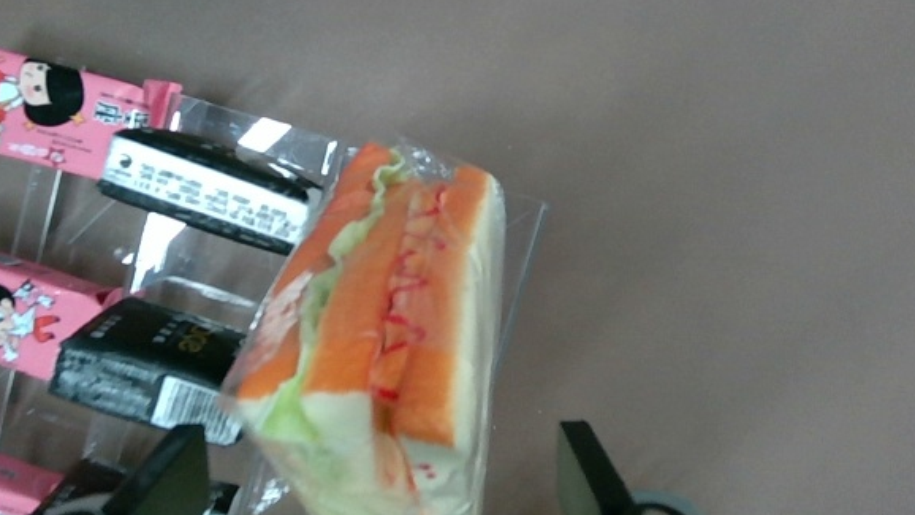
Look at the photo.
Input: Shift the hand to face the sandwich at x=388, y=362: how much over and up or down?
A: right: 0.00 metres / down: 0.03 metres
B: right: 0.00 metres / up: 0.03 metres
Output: B
